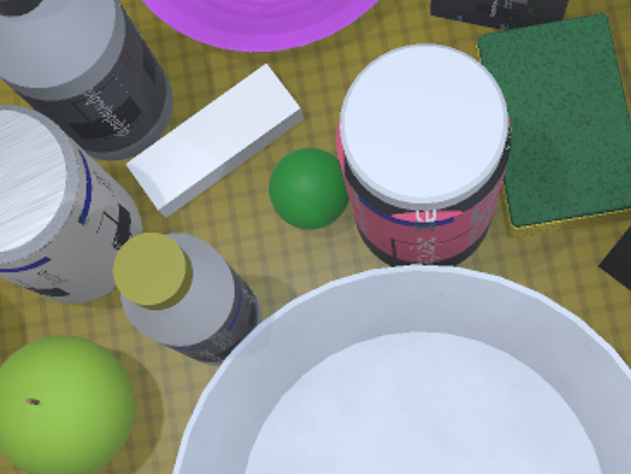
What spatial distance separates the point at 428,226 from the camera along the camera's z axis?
1.362 ft

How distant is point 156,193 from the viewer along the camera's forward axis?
20.74 inches

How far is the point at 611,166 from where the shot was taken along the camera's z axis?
488 mm

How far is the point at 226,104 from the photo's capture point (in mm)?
535
